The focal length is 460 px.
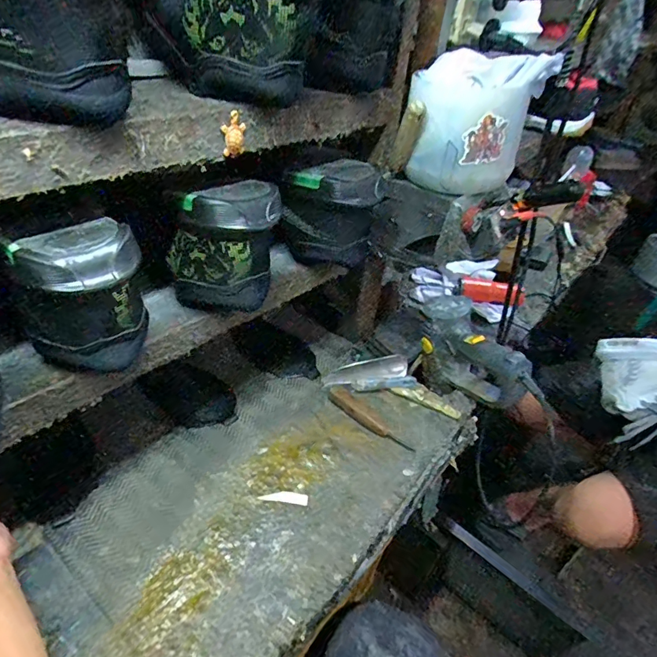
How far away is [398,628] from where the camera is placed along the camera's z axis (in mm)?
488

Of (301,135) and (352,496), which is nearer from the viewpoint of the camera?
(301,135)

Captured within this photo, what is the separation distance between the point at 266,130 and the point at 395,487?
43.7 centimetres

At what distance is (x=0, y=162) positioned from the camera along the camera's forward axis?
286 mm

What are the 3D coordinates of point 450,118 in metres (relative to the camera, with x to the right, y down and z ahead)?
(0.143, -0.245, 0.533)

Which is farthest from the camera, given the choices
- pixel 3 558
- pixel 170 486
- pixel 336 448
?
pixel 336 448

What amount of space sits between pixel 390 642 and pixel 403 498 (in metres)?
0.150

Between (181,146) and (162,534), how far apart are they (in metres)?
0.396

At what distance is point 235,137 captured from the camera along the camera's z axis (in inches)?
15.90

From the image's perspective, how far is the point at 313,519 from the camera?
0.517 meters

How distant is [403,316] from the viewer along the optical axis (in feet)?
2.381

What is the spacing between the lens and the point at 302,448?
1.944 feet

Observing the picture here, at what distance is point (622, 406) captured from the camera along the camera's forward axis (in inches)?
29.88

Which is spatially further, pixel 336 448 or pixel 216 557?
pixel 336 448

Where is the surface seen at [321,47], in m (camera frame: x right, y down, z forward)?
(-0.006, -0.274, 0.445)

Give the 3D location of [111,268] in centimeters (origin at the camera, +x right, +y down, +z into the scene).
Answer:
(-16.0, -4.5, 33.7)

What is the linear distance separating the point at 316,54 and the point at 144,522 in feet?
1.707

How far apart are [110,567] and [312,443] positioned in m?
0.260

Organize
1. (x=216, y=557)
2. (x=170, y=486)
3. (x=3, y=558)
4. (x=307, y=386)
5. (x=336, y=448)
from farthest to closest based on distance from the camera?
(x=307, y=386)
(x=336, y=448)
(x=170, y=486)
(x=216, y=557)
(x=3, y=558)

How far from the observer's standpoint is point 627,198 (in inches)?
49.97

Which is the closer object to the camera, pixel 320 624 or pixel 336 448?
pixel 320 624

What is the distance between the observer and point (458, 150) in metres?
0.539

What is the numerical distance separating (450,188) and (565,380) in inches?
18.22
